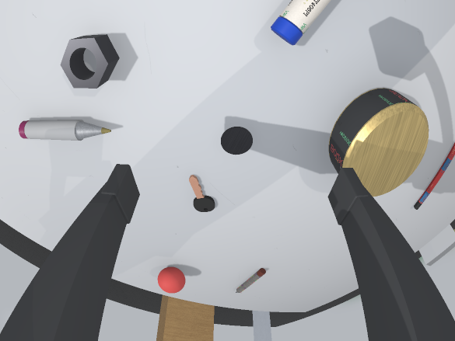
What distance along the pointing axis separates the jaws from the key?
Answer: 0.06 m
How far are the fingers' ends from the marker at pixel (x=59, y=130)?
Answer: 0.14 m
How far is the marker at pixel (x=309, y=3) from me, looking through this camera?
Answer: 0.09 m
